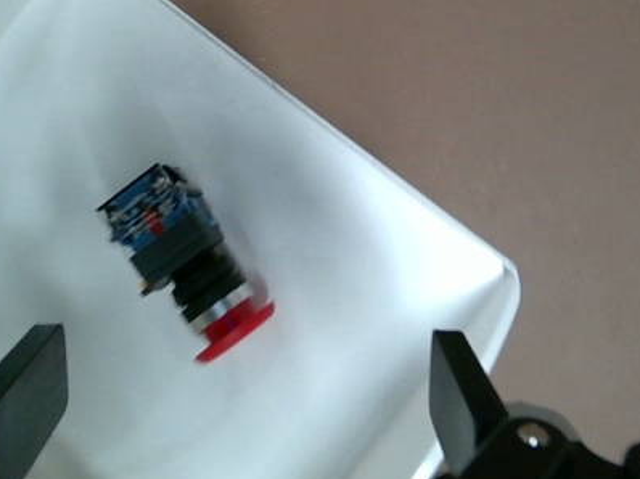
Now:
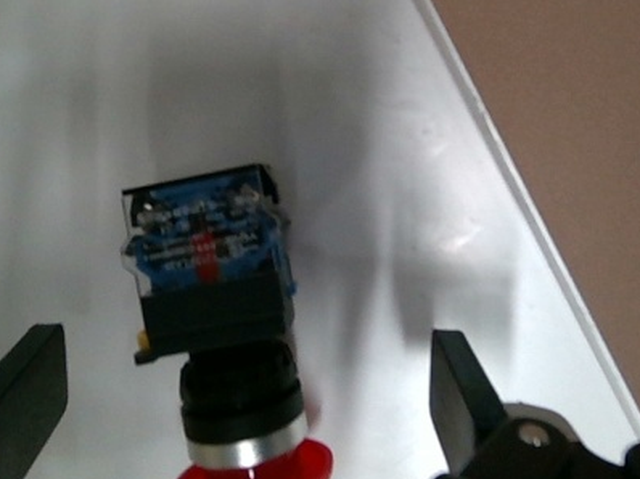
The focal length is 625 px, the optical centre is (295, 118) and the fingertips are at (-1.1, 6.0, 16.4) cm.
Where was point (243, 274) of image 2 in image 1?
[175, 221]
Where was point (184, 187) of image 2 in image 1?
[127, 192]
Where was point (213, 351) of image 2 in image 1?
[179, 267]
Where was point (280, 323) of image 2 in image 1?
[206, 237]
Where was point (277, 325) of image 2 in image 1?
[205, 238]
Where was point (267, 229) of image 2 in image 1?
[178, 193]
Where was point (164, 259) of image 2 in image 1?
[132, 233]
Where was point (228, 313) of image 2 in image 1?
[177, 244]
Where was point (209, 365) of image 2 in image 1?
[181, 277]
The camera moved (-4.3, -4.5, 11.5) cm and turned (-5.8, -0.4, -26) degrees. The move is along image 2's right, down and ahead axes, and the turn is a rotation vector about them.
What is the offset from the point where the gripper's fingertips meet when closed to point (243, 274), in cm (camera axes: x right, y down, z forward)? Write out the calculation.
In image 1: (175, 221)
Lens distortion: small
Corrected for the turn = (175, 221) rotated by (5.8, 0.4, 26) degrees = (162, 98)
Shift in y = 98 - 274 = -176 px
Pixels from centre = 98 - 118 = -20 px
Depth = (focal length × move down - pixels from centre × move ahead) / shift = (625 × (-4.5) - (-20) × 11.5) / (-176) = (-2812.5 - (-230)) / (-176) = -2582.5 / (-176) = 14.7 cm
Right of the camera = (x - centre x) × depth / focal length = (243 - 295) × 14.7 / 625 = -1.2 cm
Down from the camera = (y - centre y) × depth / focal length = (274 - 118) × 14.7 / 625 = 3.7 cm
From the fingertips = (right, down, depth) - fingertips = (-1.2, 3.7, 14.7) - (-1.1, 6.0, 16.4) = (-0.1, -2.3, -1.7) cm
Is that point where the fingertips would close? no
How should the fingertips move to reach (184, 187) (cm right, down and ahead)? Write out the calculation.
In image 1: (127, 192)
Lens distortion: small
Corrected for the turn = (127, 192) rotated by (5.8, 0.4, 26) degrees = (130, 51)
Shift in y = 51 - 187 = -136 px
Pixels from centre = 51 - 118 = -67 px
Depth = (focal length × move down - pixels from centre × move ahead) / shift = (625 × (-4.5) - (-67) × 11.5) / (-136) = (-2812.5 - (-770.5)) / (-136) = -2042 / (-136) = 15.0 cm
Right of the camera = (x - centre x) × depth / focal length = (184 - 295) × 15.0 / 625 = -2.7 cm
Down from the camera = (y - centre y) × depth / focal length = (187 - 118) × 15.0 / 625 = 1.7 cm
From the fingertips = (right, down, depth) - fingertips = (-2.7, 1.7, 15.0) - (-1.1, 6.0, 16.4) = (-1.6, -4.3, -1.4) cm
Is that point where the fingertips would close? no
